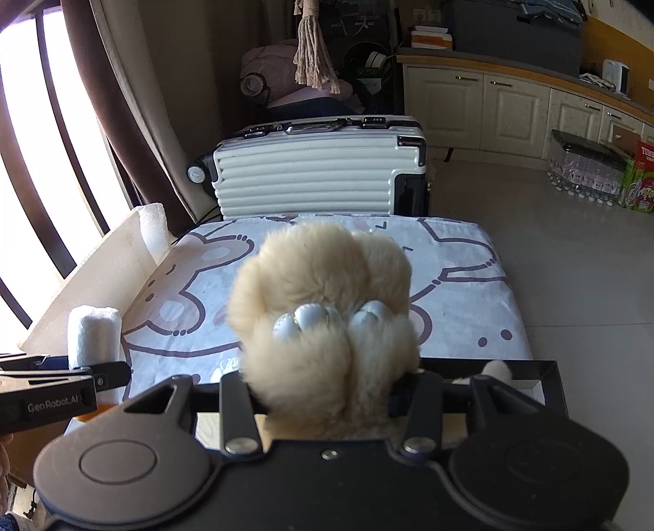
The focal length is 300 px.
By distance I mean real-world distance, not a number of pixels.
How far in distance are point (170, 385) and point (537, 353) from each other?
0.689m

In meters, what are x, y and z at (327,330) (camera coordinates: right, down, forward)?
(-0.002, 0.015, 0.096)

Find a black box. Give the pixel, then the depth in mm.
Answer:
[548,380], 287 mm

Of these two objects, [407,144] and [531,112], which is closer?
[407,144]

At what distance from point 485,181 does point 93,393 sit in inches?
54.36

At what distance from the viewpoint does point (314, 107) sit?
706 millimetres

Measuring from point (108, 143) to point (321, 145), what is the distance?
53.7cm

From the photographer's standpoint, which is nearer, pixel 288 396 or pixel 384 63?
pixel 288 396

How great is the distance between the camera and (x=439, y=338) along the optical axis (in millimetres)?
408

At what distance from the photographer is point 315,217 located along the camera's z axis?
0.652 meters

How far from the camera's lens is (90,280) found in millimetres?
436

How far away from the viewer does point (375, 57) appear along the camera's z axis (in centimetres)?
96.9

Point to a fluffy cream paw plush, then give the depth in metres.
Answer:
(323, 323), 0.097 metres

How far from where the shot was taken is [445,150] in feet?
4.207

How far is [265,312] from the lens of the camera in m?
0.107

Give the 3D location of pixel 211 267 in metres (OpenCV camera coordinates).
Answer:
(-0.252, -0.031, 0.590)

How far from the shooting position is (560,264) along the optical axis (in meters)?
0.730

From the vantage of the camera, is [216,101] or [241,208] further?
[216,101]

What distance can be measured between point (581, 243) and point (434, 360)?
3.010 feet
